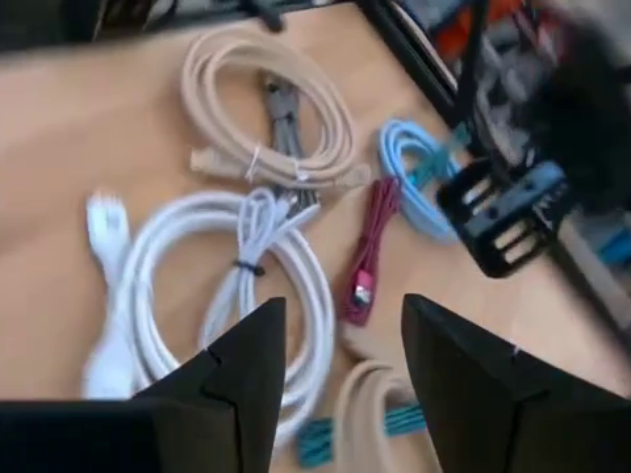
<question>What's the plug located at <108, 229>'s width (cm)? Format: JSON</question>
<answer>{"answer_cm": 1.9}</answer>
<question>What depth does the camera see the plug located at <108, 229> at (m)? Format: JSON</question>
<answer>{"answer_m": 0.212}</answer>
